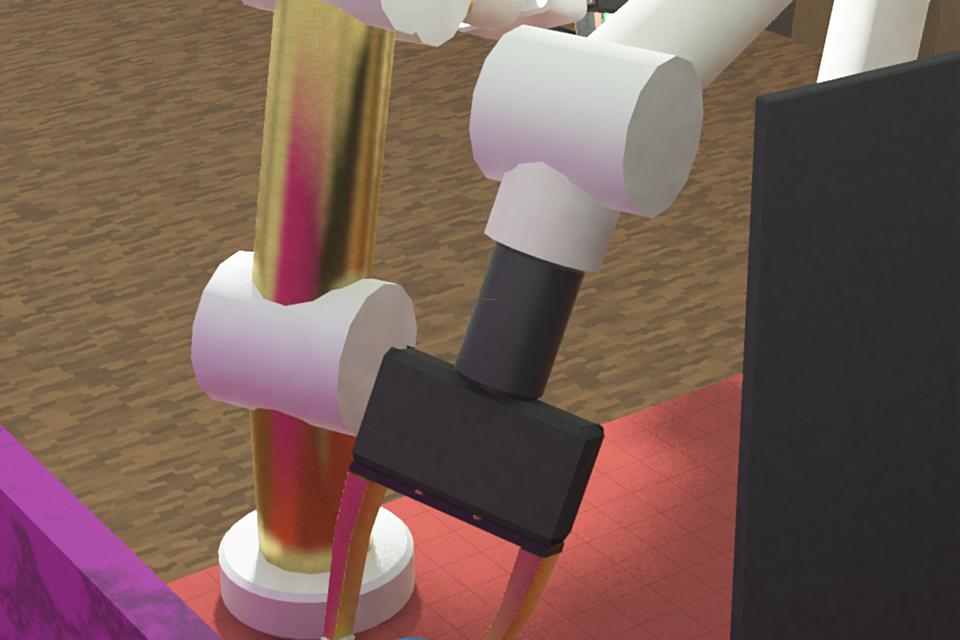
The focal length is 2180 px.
farther from viewpoint the surface at (x=726, y=360) vs the surface at (x=930, y=347):
surface at (x=726, y=360)
depth to the surface at (x=308, y=237) (metres):
1.28
camera range to the surface at (x=607, y=554) (metres):
1.44
measured depth of the surface at (x=146, y=315) (metres):
3.39
